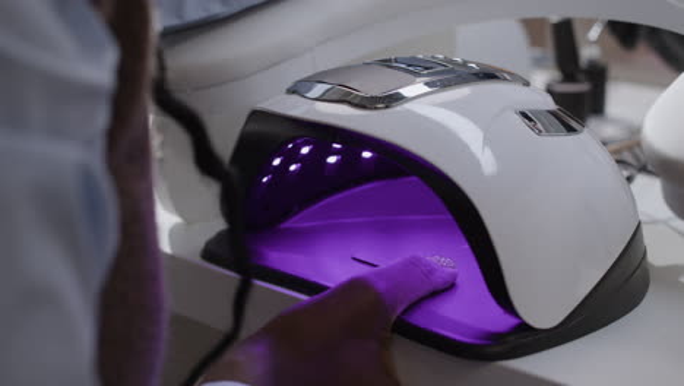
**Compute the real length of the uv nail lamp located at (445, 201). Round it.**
About 21 cm

